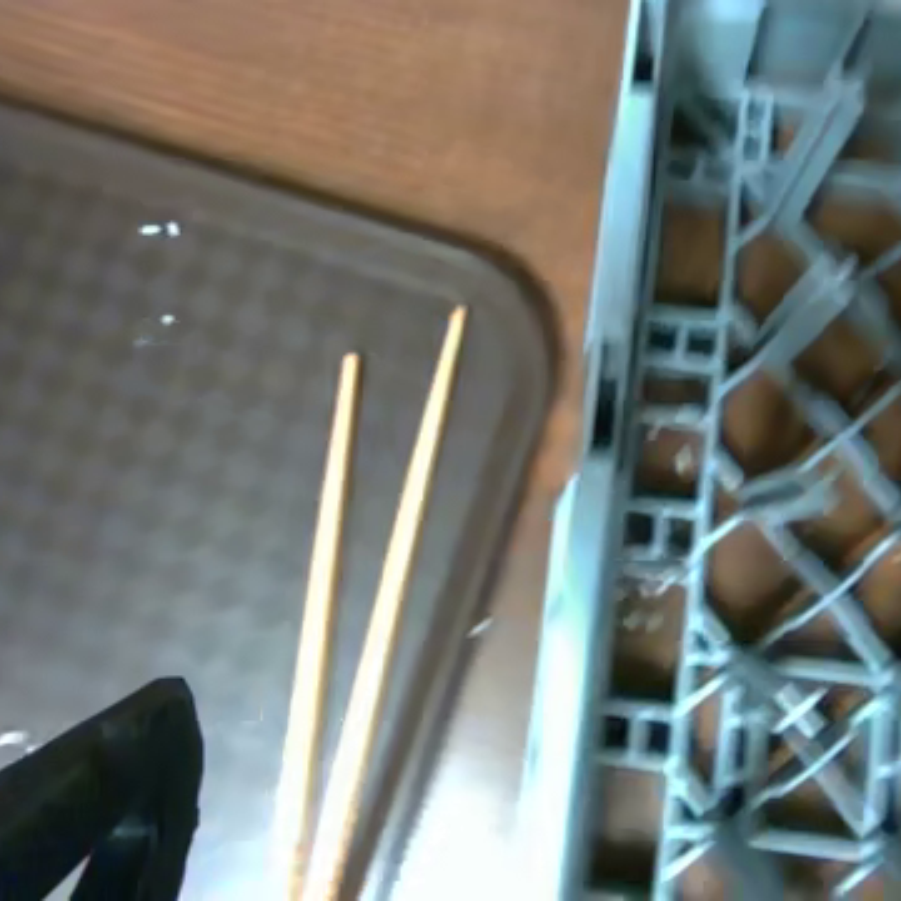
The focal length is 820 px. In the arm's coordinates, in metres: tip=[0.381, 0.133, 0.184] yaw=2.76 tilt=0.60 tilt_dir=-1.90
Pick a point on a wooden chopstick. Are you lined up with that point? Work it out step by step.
Wooden chopstick: pixel (341, 797)
Spot straight below the gripper: (590, 666)
Error right in the picture ≈ -0.085 m
Error up in the picture ≈ -0.054 m
Picture right, in the arm's axes = (cos(yaw), sin(yaw)) = (cos(2.76), sin(2.76)) = (-0.928, 0.372)
Picture up, in the arm's axes = (-sin(yaw), cos(yaw)) = (-0.372, -0.928)
Move = error right × picture right + error up × picture up = -0.085 × (-0.928, 0.372) + (-0.054) × (-0.372, -0.928) = (0.099, 0.018) m
New position = tip + move = (0.381, 0.133) + (0.099, 0.018) = (0.480, 0.151) m
Length of the move = √(0.099² + 0.018²) = 0.101 m
Lined up (within 0.02 m)? 0.101 ≥ 0.02, so no
